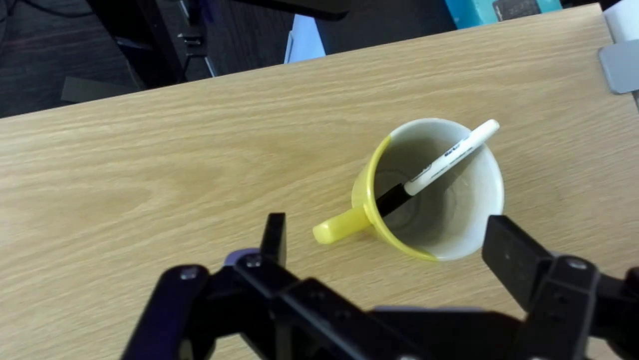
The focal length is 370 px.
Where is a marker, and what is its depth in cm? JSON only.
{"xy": [444, 162], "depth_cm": 27.3}
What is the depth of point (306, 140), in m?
0.351
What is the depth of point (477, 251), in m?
0.368
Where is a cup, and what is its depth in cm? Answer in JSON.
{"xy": [471, 214], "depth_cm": 28.1}
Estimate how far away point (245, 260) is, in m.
0.114
